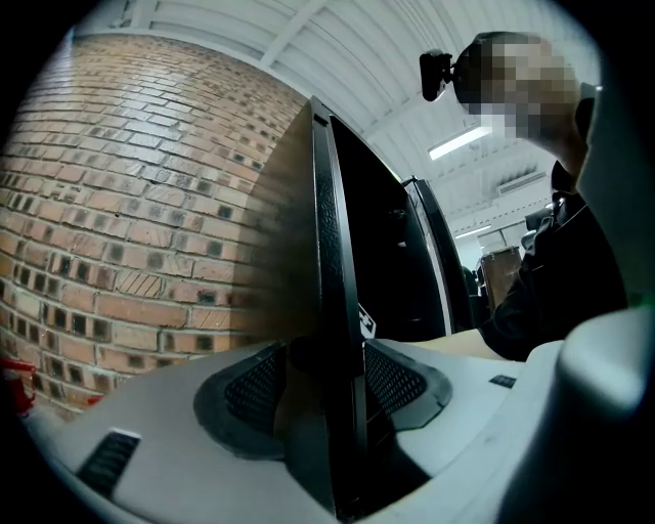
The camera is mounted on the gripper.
<question>Tell me the distance from the camera to the fridge door @ (330, 235). Reply in plain English.</question>
<answer>In camera coordinates, the fridge door @ (330, 235) has a depth of 11.6cm.</answer>
<question>How far are point (220, 273) and the fridge door @ (330, 235) from each other? Reply in plain English.</question>
<answer>Point (220, 273) and the fridge door @ (330, 235) are 36.1cm apart.</answer>
<question>how far between point (198, 323) and point (226, 293)
Reply in plain English.</question>
<answer>The Euclidean distance from point (198, 323) to point (226, 293) measures 10.1cm.</answer>
<question>the depth at point (198, 323)? Reply in plain English.</question>
<answer>From the lens, point (198, 323) is about 27.8cm away.</answer>
<question>From where the camera is, is point (226, 293) the more distant one compared to point (460, 209)? Answer yes or no.</question>
<answer>No</answer>
<question>What's the distance from my viewpoint to point (268, 132)? Reply in plain English.</question>
<answer>The depth of point (268, 132) is 58.1cm.</answer>
